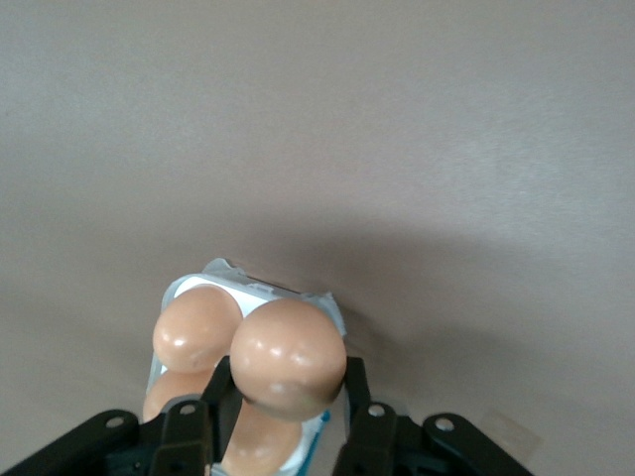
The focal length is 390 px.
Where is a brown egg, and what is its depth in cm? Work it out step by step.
Location: (288, 354)
Opposite edges: (270, 414), (305, 303)
Apparent size = sqrt((305 - 270)^2 + (414 - 303)^2) = 116 px
True size ≈ 4.1 cm
Depth = focal length * true size / apparent size = 390 * 4.1 / 116 = 13.8 cm
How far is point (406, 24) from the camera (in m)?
0.206
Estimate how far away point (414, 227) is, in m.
0.211
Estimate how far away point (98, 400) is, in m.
0.285
